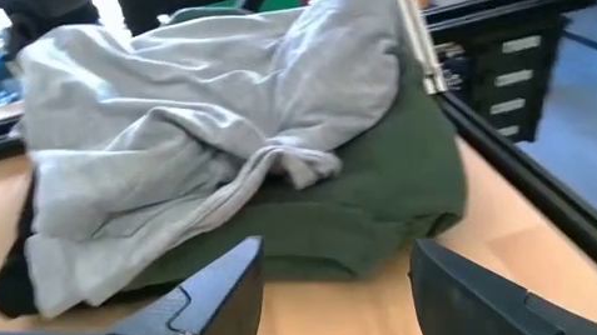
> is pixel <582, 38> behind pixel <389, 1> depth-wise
Yes.
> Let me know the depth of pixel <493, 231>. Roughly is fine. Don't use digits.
Two hundred sixty-two millimetres.
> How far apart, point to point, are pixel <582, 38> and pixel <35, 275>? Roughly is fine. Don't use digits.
Two thousand six hundred thirty-seven millimetres.
